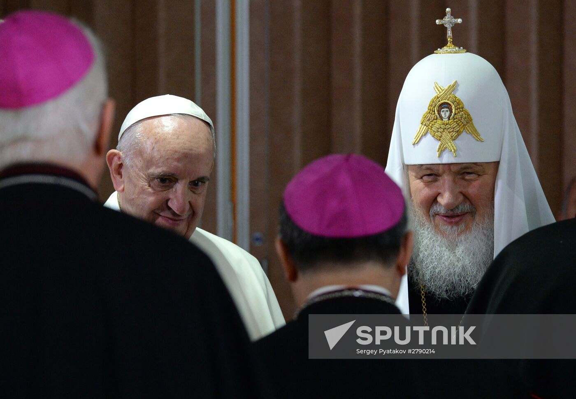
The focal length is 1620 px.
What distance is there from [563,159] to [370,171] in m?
5.80

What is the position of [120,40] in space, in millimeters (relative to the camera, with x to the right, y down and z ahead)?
(-1011, -956, 9797)

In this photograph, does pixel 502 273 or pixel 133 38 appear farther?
pixel 133 38

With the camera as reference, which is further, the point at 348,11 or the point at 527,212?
the point at 348,11

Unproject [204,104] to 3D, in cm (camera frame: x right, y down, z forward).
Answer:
(-50, -57, 970)

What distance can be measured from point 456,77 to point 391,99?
2811mm

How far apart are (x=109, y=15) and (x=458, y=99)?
3618mm

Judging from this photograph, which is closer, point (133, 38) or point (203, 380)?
point (203, 380)

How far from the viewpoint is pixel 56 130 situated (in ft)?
8.86

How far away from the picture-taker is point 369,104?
9.63m

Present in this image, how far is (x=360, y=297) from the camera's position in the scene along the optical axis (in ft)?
10.5

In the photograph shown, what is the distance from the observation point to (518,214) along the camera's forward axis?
20.9ft

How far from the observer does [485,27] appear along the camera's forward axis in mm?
9336

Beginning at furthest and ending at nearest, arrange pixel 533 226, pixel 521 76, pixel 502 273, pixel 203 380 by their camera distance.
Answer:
1. pixel 521 76
2. pixel 533 226
3. pixel 502 273
4. pixel 203 380

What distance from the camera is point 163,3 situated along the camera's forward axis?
383 inches

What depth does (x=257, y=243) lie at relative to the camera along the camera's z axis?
9.74m

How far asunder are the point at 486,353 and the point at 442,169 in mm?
2408

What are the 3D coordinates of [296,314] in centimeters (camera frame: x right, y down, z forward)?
(2, 24, 336)

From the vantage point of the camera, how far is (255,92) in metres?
9.70

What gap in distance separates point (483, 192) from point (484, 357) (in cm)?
258

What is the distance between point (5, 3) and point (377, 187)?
252 inches

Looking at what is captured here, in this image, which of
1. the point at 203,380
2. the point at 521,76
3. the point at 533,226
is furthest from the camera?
the point at 521,76

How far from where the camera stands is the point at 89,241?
2582 mm
